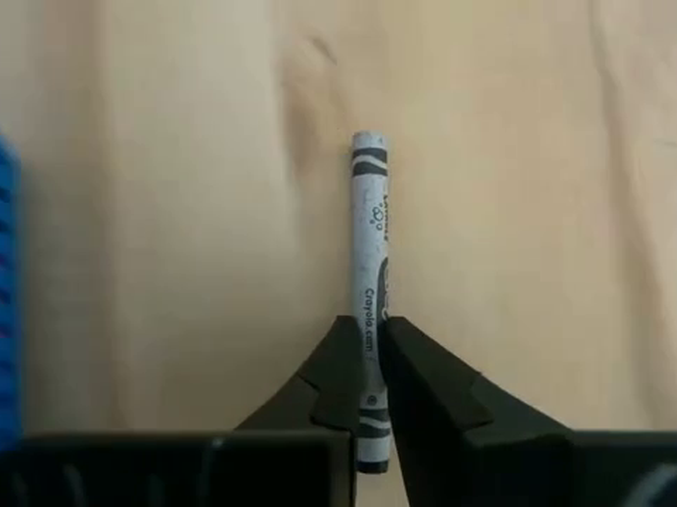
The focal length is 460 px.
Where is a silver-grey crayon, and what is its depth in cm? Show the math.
Location: (370, 241)
Edge pixels: (368, 131), (374, 473)
Size in the image = √((374 - 368)² + (473 - 131)²) = 342 px
True size ≈ 7.9 cm
Depth = focal length · true size / size in the image = 460 · 7.9 / 342 = 10.6 cm
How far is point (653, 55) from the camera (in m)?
0.127
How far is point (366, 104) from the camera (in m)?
0.115
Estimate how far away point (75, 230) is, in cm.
10.2
